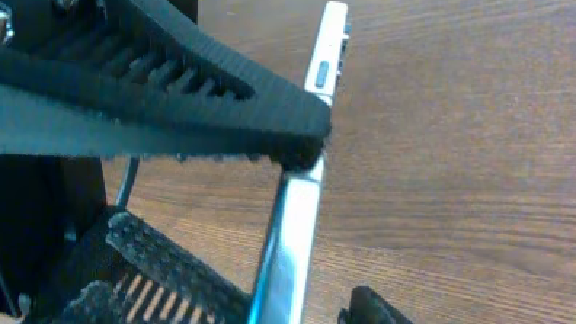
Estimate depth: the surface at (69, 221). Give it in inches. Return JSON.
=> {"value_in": 6.0}
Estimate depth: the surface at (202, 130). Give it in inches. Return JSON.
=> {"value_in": 3.2}
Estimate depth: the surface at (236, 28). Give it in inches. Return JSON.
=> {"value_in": 21.7}
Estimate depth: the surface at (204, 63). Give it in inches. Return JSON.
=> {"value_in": 3.7}
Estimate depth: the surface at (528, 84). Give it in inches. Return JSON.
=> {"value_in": 11.9}
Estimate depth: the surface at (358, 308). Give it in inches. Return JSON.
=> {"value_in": 3.6}
